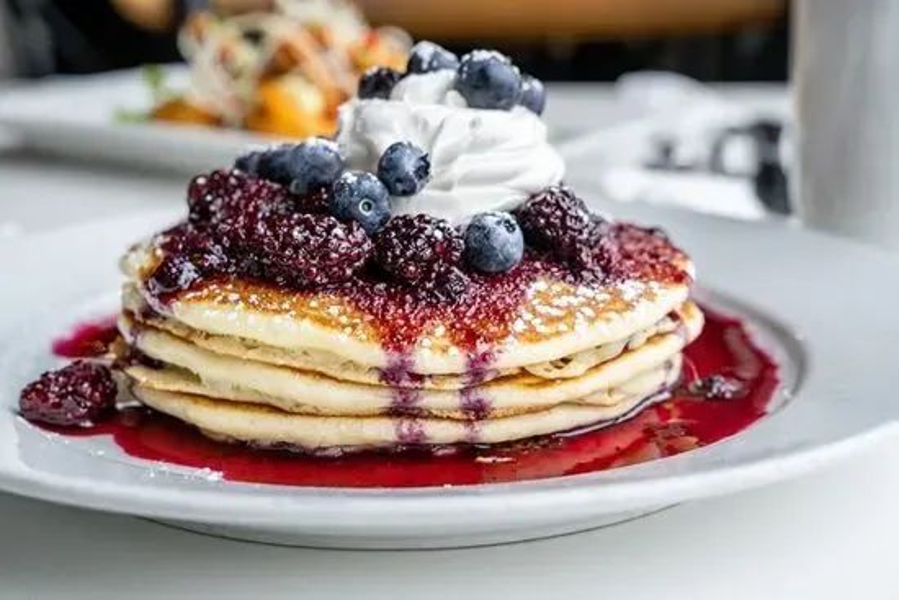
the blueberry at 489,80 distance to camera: 19.8 inches
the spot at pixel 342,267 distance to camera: 18.2 inches
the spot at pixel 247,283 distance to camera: 18.5 inches
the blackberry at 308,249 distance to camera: 18.1 inches
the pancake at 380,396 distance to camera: 17.9 inches
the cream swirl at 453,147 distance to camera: 19.7 inches
